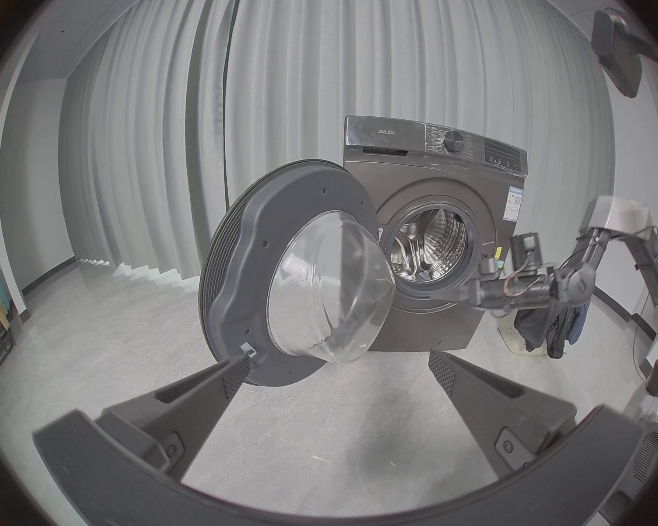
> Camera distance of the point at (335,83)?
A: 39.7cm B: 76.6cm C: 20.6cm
B
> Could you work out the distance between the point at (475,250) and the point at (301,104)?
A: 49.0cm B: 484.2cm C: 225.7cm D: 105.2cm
D
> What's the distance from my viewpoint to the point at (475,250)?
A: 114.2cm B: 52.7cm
B
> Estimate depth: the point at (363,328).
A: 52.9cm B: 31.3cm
B
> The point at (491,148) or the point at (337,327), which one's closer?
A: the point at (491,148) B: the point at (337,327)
B
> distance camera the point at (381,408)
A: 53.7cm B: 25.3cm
A
